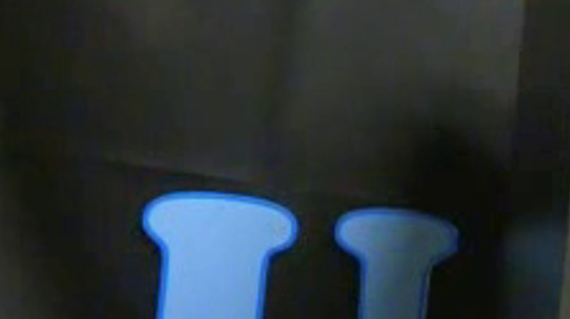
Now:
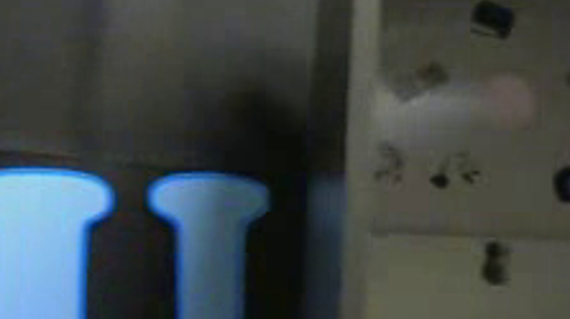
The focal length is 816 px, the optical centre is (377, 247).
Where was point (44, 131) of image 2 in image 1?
[229, 155]
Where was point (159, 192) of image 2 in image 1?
[346, 226]
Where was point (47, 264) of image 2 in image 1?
[224, 290]
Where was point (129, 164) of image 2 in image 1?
[315, 195]
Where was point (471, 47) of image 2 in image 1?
out of view
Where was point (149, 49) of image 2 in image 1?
[339, 77]
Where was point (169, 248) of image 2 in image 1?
[352, 284]
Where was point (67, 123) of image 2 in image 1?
[253, 149]
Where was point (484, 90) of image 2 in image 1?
out of view
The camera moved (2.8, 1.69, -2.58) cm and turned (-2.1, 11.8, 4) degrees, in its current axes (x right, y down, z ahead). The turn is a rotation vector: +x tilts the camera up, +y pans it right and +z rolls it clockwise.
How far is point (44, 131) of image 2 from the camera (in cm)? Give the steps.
Match in image 1: (229, 155)
Lens distortion: too large to triangulate
Depth ≈ 83.6 cm
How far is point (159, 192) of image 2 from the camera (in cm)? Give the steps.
Match in image 1: (346, 226)
Lens distortion: too large to triangulate
Depth ≈ 87.7 cm
